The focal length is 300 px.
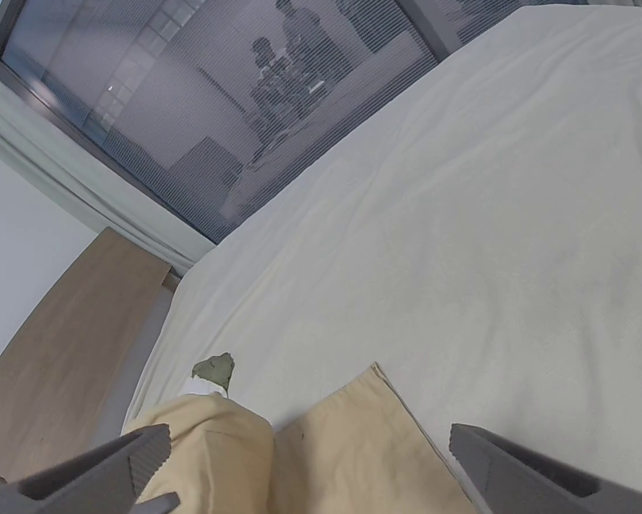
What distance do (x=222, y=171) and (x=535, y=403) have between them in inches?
51.60

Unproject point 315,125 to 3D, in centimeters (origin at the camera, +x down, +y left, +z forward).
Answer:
(-51.5, 1.9, 112.0)

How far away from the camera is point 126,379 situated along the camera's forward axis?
93.0 cm

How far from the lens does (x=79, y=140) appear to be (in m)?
1.03

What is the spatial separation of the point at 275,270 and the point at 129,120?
99.6 cm

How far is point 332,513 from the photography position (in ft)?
0.78

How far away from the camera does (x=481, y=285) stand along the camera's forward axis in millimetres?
307

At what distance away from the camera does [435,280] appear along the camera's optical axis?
0.36 m

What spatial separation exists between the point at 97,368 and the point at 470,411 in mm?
1152

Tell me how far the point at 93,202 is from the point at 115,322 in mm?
525

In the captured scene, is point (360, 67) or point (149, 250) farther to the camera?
point (149, 250)

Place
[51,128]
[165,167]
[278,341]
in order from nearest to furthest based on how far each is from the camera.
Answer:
[278,341] → [51,128] → [165,167]

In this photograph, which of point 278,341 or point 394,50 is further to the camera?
point 394,50

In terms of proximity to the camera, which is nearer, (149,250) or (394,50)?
(394,50)

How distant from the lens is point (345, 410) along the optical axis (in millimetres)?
326

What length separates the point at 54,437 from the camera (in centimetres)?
61.4

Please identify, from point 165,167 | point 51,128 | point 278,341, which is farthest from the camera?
point 165,167

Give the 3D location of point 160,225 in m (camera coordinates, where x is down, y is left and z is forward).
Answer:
(-0.149, 0.708, 1.216)

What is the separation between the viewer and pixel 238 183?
50.41 inches

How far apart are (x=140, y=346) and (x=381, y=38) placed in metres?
1.47

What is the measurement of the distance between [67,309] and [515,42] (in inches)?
63.33

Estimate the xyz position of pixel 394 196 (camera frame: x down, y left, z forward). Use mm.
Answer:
(-114, -138, 548)

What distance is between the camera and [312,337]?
0.46 m
